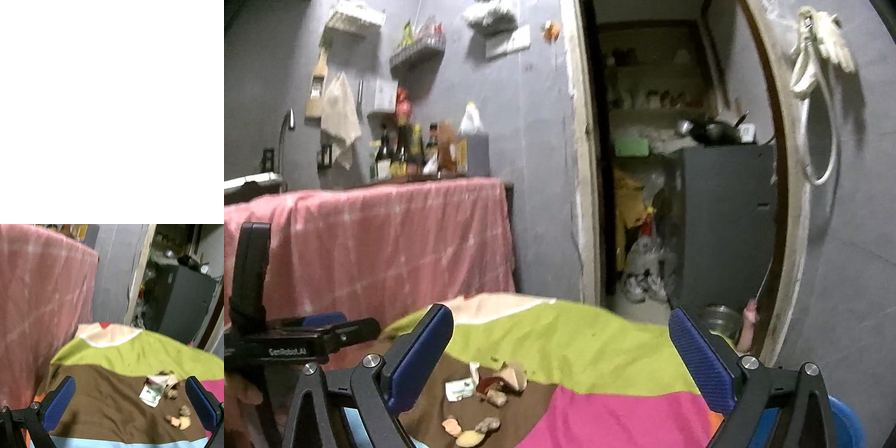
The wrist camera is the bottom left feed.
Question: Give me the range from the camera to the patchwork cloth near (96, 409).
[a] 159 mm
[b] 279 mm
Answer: a

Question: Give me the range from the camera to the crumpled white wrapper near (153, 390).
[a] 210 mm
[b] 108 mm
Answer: a

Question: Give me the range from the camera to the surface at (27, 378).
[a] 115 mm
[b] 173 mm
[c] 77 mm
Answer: b

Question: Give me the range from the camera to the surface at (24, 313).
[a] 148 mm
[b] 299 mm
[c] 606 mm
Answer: a

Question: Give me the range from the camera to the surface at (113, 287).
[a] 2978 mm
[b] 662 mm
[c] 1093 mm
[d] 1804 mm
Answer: b

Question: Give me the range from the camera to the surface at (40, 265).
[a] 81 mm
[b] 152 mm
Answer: b

